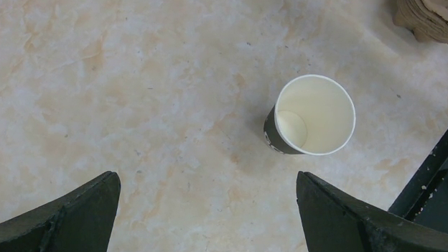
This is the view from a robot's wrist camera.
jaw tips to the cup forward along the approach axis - 21.2 cm
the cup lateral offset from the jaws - Right 14.1 cm
